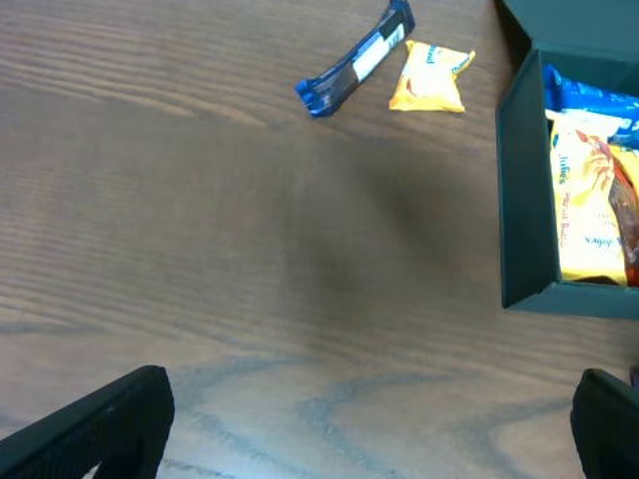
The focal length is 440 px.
If you traced a finger across the picture starting from its left side, would it hit the dark blue snack packet seen at (322, 90) after the yellow cheese packet seen at (427, 90)? No.
Which edge of the image, left or right, is the gripper closer to than the yellow cheese packet seen at (427, 90) is? Left.
